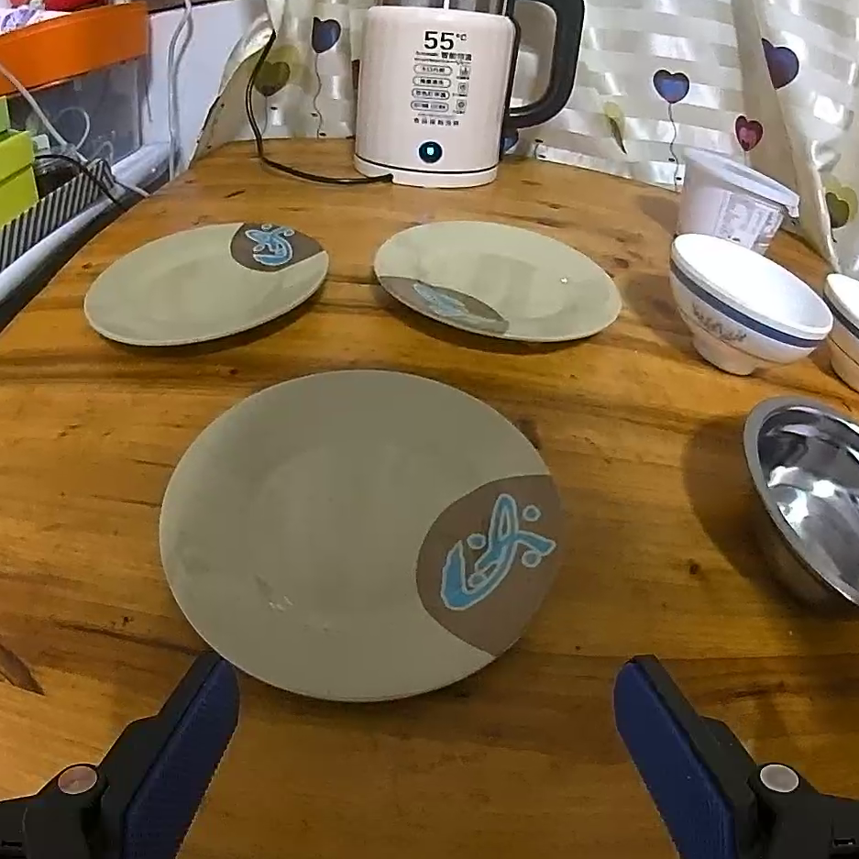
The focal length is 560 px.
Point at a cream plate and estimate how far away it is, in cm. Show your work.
Pixel: (361, 533)
Edges: (159, 536), (562, 536)
Span in pixels = 562 - 159 = 403 px
True span ≈ 14.6 cm
Depth = focal length * true span / span in pixels = 560 * 14.6 / 403 = 20.3 cm
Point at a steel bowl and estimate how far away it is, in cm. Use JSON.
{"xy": [850, 529], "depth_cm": 22.3}
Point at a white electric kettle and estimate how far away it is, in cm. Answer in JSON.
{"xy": [437, 57], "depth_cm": 35.8}
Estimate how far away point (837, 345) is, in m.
0.31
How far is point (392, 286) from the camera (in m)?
0.29
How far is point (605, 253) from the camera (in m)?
0.40
